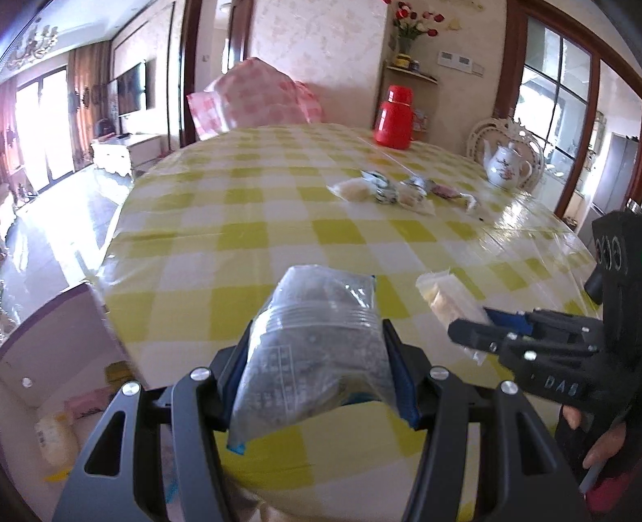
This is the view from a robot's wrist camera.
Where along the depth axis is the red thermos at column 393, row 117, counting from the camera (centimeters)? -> approximately 74.5 cm
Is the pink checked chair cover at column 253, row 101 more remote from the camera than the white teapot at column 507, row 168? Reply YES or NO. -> YES
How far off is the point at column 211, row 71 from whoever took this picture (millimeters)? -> approximately 1944 mm
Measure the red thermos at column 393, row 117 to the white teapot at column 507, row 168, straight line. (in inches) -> approximately 17.0 in
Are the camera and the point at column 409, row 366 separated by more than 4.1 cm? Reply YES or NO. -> YES
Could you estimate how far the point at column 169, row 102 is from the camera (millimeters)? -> approximately 1979 mm
